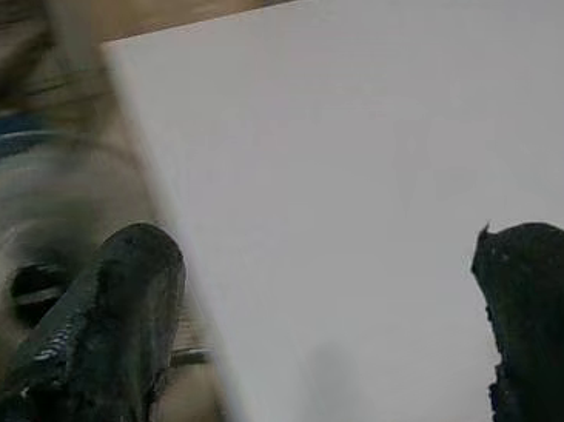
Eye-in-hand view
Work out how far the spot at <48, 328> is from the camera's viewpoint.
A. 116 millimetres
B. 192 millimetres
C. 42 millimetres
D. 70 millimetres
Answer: D
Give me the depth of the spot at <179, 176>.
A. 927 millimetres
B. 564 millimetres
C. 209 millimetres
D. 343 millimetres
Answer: D
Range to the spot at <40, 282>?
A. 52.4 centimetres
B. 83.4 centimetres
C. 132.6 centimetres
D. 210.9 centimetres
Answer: B
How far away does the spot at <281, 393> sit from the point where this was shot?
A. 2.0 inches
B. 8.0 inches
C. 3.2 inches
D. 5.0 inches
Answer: B
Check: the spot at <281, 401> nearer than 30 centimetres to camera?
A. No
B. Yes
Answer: B
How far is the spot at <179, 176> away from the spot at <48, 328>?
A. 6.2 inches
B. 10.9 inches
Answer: B
